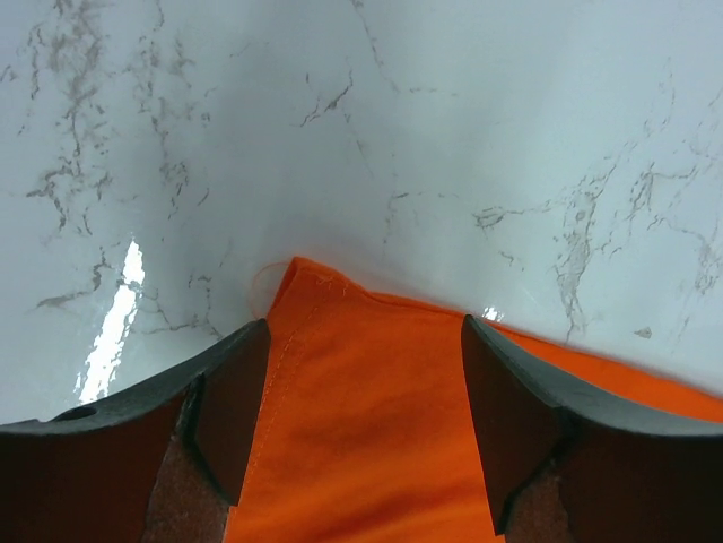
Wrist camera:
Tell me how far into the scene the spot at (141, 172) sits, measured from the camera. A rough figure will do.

0.13 m

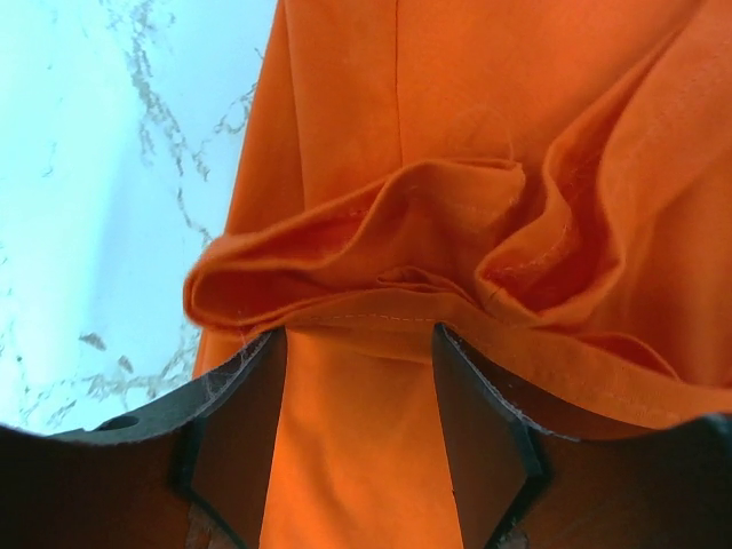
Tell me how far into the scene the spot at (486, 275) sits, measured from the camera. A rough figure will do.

0.13 m

